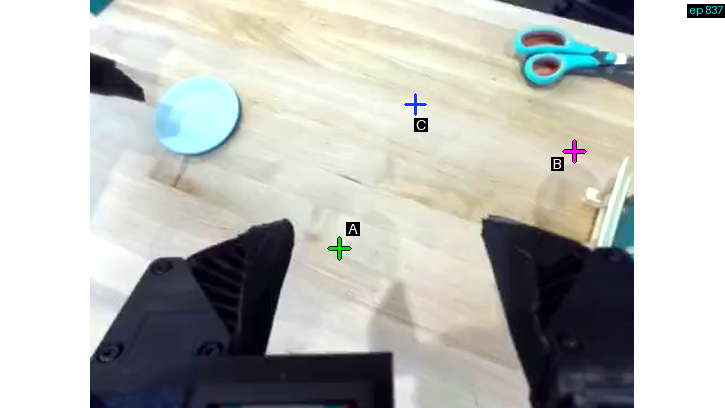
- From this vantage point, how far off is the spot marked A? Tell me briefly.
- Approximately 19 inches.
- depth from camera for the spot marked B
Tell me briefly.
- Roughly 19 inches.
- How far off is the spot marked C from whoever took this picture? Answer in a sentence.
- The depth is 21 inches.
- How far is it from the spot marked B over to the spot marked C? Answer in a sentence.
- The distance is about 8 inches.
